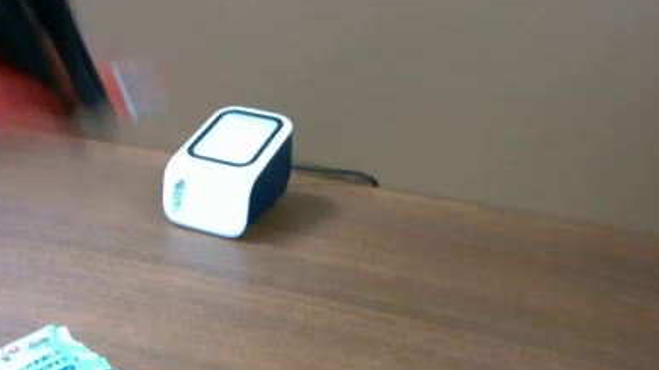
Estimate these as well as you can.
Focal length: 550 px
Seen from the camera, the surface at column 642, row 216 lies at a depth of 57.3 cm.
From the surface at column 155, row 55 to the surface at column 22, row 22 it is 49.1 cm.
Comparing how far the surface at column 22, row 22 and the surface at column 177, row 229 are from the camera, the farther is the surface at column 177, row 229.
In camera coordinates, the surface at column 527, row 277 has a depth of 48.0 cm.
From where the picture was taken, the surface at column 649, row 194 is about 56.2 cm away.
